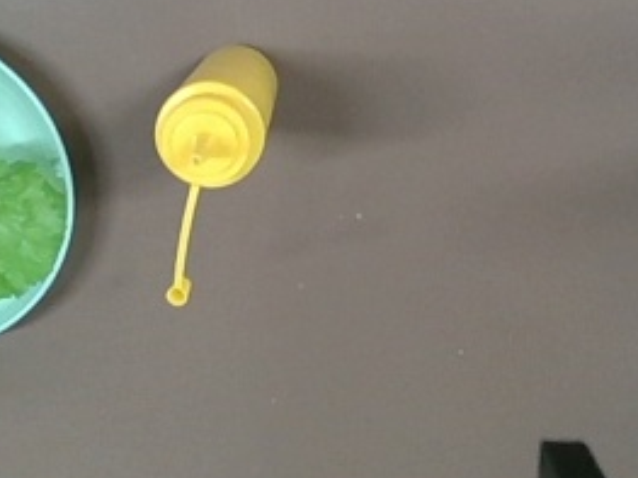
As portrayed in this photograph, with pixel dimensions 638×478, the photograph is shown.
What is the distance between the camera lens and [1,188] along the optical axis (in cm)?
54.7

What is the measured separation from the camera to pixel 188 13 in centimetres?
52.9

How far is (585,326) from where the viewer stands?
1.929ft

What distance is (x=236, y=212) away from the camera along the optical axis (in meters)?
0.57

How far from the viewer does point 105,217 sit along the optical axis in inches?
22.50

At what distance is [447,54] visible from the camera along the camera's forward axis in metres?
0.53

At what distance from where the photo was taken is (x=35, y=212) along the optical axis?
0.55m

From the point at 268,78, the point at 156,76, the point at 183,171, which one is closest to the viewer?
the point at 183,171

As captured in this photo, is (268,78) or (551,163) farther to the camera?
(551,163)

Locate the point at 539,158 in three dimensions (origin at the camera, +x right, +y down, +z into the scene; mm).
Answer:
(131, -48, 552)

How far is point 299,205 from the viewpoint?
566 millimetres

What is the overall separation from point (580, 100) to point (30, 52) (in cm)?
32.2

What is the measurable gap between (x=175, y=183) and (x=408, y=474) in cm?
24.1

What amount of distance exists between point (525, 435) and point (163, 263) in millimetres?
253

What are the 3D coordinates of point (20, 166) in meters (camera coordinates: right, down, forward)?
(-0.173, -0.043, 0.546)

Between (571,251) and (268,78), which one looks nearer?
(268,78)

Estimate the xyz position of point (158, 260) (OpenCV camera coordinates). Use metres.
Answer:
(-0.097, 0.012, 0.580)

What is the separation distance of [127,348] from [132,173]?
4.46 inches

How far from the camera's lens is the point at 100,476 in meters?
0.63

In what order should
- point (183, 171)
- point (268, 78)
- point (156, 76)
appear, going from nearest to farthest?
1. point (183, 171)
2. point (268, 78)
3. point (156, 76)

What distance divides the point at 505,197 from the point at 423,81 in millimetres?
87

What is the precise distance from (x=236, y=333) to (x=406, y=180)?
143 millimetres
